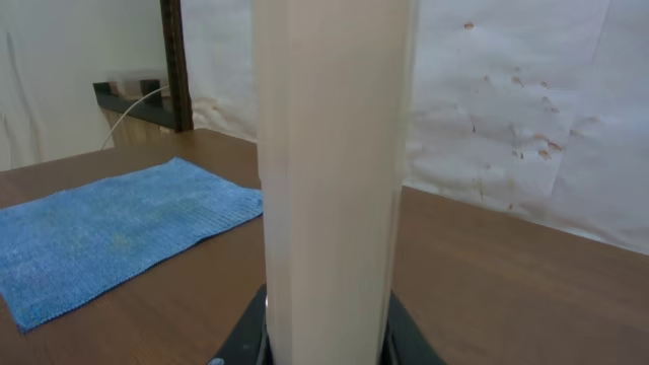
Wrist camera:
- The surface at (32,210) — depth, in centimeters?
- 47.6 cm
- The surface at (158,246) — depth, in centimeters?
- 39.5 cm
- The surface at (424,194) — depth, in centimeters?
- 53.0 cm
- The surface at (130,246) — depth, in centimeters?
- 39.6 cm
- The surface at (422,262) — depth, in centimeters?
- 37.3 cm
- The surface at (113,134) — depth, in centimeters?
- 138.8 cm
